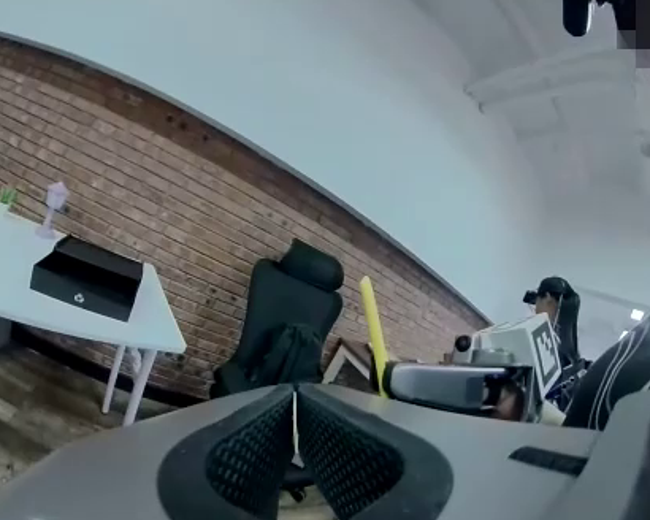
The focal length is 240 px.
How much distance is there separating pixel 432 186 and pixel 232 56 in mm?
1283

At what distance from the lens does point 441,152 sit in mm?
1429

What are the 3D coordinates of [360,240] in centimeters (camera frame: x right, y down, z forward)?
(20.9, -11.6, 139.9)

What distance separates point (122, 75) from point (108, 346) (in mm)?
1268

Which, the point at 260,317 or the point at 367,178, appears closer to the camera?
the point at 260,317

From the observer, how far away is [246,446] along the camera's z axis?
6.3 centimetres

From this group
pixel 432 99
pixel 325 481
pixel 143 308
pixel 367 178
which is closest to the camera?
pixel 325 481

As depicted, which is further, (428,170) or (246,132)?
(428,170)

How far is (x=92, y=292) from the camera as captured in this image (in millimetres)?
358

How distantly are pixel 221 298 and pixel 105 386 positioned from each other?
798 millimetres

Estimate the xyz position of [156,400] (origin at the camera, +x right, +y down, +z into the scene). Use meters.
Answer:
(-0.896, 0.770, 0.980)

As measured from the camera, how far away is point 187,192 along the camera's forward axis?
0.948 metres

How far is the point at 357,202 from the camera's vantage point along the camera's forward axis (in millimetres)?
1200

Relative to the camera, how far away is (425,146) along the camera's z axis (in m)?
1.359

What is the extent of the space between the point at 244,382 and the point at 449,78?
2.131 meters

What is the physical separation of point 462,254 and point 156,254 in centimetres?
190.5

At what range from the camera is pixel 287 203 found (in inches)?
46.11

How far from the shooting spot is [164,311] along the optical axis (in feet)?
1.833

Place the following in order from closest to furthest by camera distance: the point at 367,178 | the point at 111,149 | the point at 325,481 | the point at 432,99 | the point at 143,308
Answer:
the point at 325,481
the point at 143,308
the point at 111,149
the point at 367,178
the point at 432,99

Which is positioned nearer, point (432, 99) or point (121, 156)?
point (121, 156)

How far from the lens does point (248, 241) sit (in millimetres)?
1110

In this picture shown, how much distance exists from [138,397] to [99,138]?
42.58 inches

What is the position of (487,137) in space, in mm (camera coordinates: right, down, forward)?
(1306, -967, 1646)
